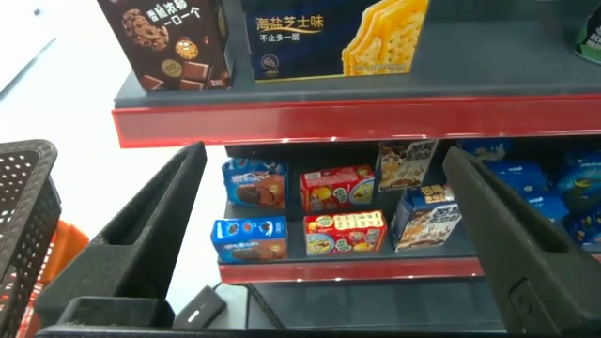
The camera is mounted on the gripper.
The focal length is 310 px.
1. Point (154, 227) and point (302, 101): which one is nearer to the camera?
Point (154, 227)
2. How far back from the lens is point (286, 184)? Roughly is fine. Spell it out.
Six hundred forty-three millimetres
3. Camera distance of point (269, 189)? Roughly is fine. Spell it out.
Six hundred thirty-seven millimetres
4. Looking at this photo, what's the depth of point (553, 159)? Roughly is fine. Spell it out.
Six hundred twenty-two millimetres
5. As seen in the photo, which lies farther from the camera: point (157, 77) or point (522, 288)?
Point (157, 77)
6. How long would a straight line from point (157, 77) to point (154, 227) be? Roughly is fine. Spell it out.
Two hundred forty-two millimetres
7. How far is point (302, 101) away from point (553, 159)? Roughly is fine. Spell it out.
Six hundred thirteen millimetres
